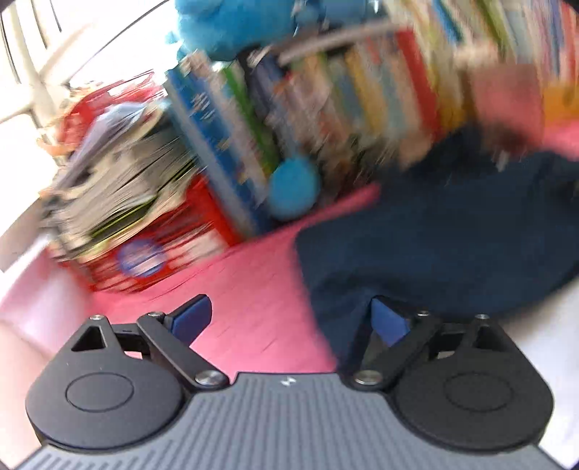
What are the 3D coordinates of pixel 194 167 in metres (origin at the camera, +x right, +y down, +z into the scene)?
(-0.140, -0.105, 0.369)

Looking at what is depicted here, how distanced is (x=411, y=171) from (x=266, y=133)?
0.701 feet

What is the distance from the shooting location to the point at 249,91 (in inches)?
13.29

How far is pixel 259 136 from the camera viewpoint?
0.365m

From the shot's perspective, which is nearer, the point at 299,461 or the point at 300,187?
the point at 299,461

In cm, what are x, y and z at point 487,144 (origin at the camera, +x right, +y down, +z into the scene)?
(29.1, -14.0, 30.2)

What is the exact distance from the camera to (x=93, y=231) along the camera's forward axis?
14.55 inches

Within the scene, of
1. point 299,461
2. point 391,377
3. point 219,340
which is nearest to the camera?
point 299,461

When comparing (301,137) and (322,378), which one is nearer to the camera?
(322,378)

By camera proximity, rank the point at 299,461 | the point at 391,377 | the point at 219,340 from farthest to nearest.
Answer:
the point at 219,340 > the point at 391,377 > the point at 299,461

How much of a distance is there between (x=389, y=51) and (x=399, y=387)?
1.353 feet

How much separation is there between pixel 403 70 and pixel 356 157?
0.522 feet

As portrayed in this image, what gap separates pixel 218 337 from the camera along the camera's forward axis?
0.925 ft

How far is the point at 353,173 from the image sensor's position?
0.398 metres

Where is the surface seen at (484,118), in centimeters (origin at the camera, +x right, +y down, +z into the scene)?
(28.6, -17.8, 28.9)

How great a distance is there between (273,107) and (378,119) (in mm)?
156

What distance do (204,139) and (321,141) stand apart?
0.552ft

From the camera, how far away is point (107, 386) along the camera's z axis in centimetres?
4.8

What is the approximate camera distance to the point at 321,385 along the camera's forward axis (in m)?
0.060

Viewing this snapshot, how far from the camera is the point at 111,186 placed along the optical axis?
1.053 ft

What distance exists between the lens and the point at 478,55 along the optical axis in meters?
0.245

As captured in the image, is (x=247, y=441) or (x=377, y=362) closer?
(x=247, y=441)

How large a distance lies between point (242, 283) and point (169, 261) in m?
0.169
